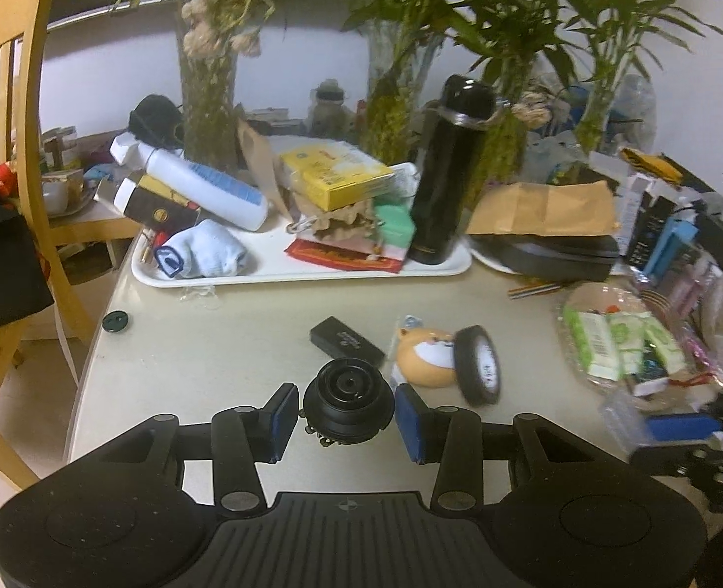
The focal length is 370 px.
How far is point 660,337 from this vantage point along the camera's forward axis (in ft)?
1.25

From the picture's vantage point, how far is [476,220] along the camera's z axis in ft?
1.48

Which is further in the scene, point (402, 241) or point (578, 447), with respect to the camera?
point (402, 241)

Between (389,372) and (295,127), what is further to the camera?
(295,127)

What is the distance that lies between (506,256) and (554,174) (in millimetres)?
263

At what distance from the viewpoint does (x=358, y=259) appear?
1.424 ft

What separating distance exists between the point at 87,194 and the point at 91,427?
2.158 feet

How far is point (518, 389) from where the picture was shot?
0.34 metres

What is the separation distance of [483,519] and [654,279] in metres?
0.71

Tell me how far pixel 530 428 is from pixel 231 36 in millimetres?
290

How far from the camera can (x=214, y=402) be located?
274 millimetres

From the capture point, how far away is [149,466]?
0.210 feet

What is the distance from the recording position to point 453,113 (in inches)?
13.77

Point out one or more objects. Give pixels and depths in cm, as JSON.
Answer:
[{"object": "beige tabletop", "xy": [233, 345], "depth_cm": 32.3}, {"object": "round black lens-like knob", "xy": [349, 406], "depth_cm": 13.9}]

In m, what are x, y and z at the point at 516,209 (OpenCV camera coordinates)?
(0.197, -0.109, 0.429)

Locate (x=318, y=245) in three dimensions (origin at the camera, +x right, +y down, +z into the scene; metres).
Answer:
(-0.053, -0.061, 0.449)

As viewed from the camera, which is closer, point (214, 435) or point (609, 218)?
point (214, 435)

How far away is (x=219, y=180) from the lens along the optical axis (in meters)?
0.42
